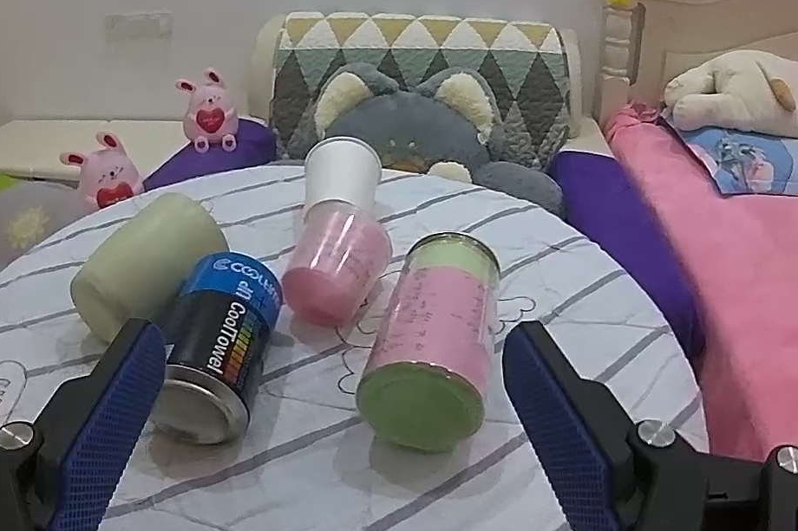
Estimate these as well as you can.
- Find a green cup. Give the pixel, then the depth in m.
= (147, 260), 0.340 meters
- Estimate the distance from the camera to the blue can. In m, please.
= 0.263
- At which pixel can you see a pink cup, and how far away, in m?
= (337, 268), 0.348 meters
